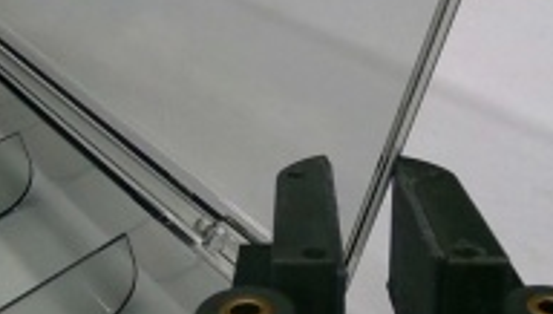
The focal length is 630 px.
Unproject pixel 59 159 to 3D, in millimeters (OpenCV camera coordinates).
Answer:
(-64, 1, 187)

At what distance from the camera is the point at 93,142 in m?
0.150

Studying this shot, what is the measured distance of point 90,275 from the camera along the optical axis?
0.150 meters

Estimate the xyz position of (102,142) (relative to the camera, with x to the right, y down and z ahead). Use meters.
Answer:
(-0.041, -0.003, 0.150)

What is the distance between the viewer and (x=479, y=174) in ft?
0.653

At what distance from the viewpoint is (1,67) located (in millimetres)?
182

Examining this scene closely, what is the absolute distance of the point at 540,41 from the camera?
10.16 inches

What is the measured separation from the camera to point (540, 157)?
0.203 m

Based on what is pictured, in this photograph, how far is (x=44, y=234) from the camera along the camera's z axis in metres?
0.188

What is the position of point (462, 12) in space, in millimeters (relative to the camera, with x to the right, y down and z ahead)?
(84, -65, 280)

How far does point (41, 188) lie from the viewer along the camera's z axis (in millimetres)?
197

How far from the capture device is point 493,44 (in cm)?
25.8
